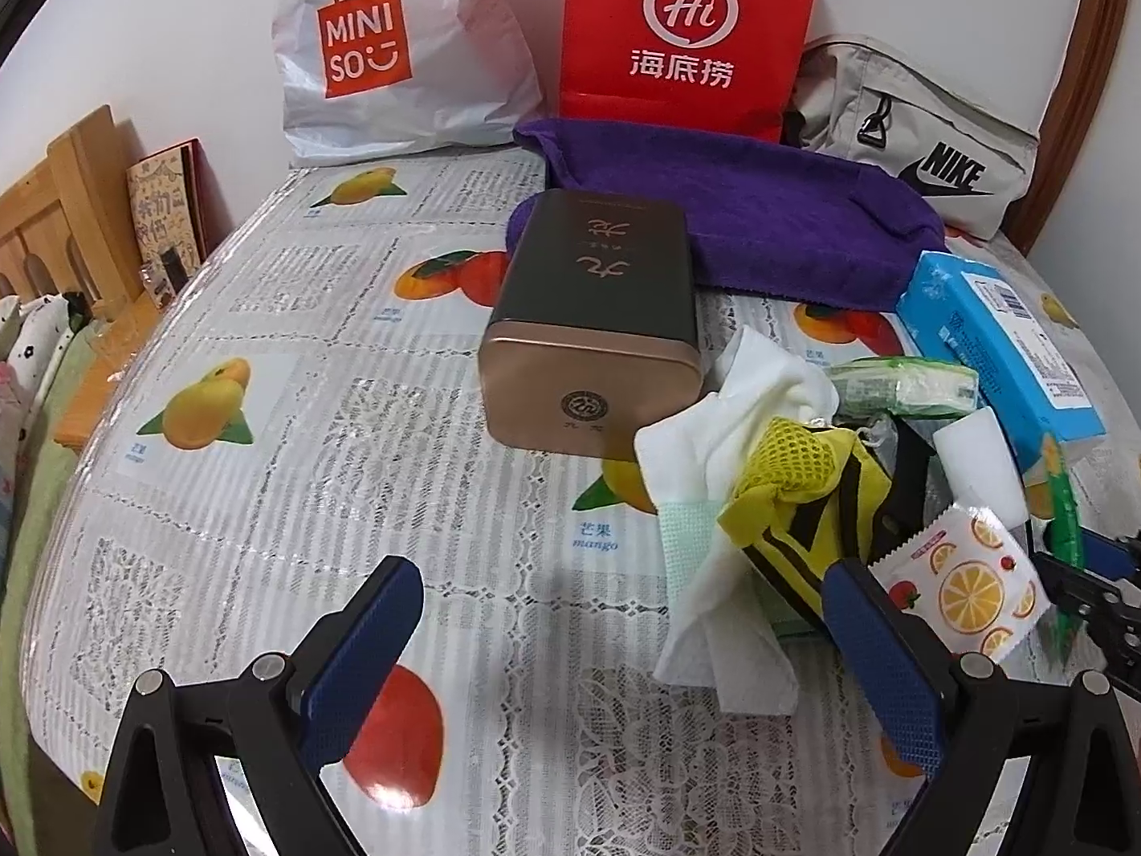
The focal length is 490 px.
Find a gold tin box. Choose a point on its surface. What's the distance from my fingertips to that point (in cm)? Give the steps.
Where the fingertips would meet: pixel (623, 550), depth ~ 13.1 cm
Gold tin box: pixel (601, 323), depth ~ 17.1 cm
Ahead = object depth - fingertip depth = 17.1 - 13.1 = 4.0 cm
Right of the fingertips ~ -0.8 cm
Down from the fingertips ~ -6.9 cm
Straight-line distance = sqrt(ahead**2 + right**2 + down**2) = sqrt(4.0**2 + (-0.8)**2 + (-6.9)**2) = 8.0 cm
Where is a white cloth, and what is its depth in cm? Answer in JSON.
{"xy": [729, 443], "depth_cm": 17.4}
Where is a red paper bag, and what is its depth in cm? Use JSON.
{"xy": [689, 10], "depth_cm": 32.3}
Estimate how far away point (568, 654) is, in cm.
15.7
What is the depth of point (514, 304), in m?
0.17
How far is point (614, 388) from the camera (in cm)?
17.7
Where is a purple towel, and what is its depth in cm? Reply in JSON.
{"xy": [737, 210], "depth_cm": 36.4}
